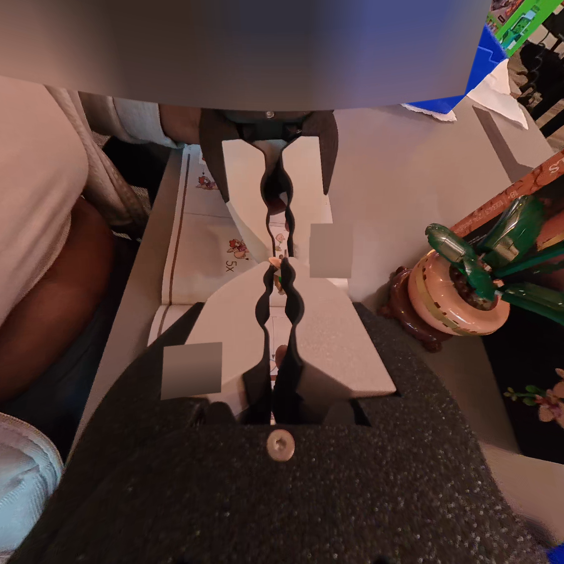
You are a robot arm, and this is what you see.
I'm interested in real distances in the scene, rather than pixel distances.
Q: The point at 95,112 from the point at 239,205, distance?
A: 23.7 cm
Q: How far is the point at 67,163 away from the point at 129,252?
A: 10.4 cm
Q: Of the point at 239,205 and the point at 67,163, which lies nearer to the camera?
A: The point at 239,205
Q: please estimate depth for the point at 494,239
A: 19.3 cm
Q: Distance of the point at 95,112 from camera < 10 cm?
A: No
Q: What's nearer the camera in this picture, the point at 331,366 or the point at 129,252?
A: The point at 331,366
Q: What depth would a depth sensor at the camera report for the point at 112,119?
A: 25.3 cm
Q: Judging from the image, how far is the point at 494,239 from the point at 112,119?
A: 38.6 cm
